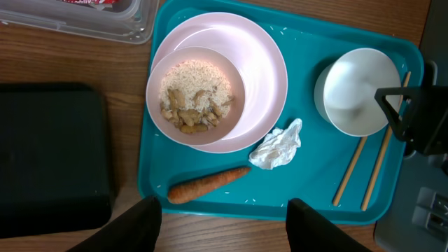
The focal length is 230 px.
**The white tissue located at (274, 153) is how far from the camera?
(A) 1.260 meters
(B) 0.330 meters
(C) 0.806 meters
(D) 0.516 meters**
B

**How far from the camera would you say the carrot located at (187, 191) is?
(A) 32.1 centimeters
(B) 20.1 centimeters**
A

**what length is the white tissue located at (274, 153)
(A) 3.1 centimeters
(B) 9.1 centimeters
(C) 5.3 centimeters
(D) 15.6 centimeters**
B

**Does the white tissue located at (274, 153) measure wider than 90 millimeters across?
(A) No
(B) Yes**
A

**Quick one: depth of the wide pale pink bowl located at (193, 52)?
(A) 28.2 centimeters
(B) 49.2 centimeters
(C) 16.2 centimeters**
A

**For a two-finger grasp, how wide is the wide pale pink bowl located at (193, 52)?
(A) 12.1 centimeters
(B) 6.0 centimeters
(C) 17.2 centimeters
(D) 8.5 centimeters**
A

